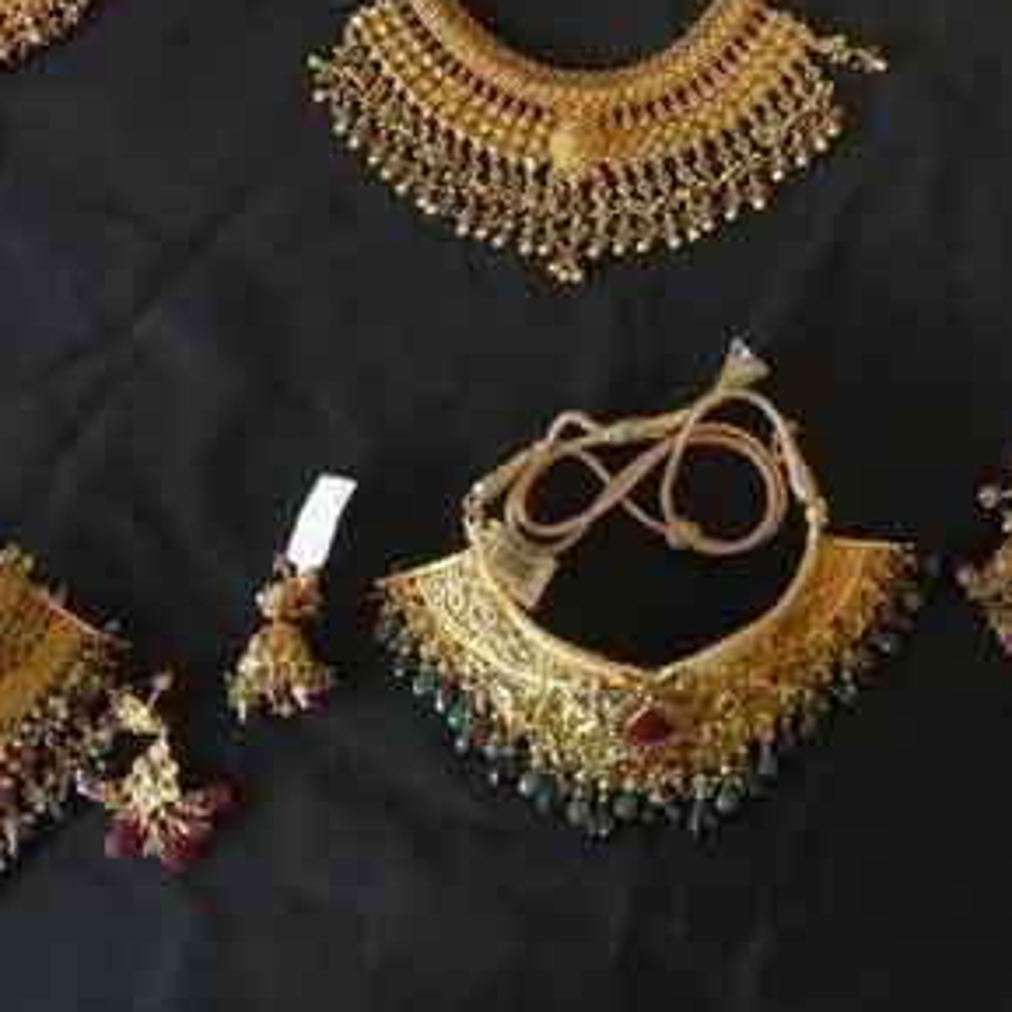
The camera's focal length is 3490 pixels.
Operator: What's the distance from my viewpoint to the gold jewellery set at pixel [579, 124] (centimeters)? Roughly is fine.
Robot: 101
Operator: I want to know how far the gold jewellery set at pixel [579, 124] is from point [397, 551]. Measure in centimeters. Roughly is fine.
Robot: 13
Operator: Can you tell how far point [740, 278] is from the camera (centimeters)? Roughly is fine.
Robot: 101
